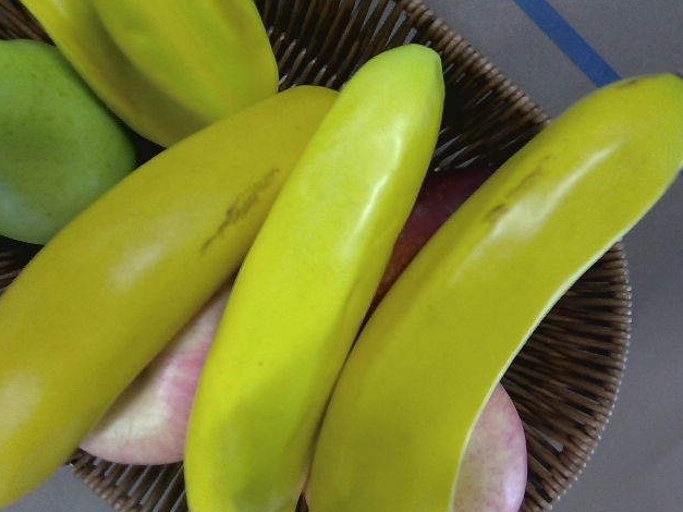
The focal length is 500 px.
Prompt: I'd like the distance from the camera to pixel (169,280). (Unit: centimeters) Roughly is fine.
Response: 14

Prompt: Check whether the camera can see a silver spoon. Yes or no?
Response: no

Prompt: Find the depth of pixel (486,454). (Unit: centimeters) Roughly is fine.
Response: 16

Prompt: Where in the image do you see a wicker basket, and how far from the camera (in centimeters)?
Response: (576,423), 20cm

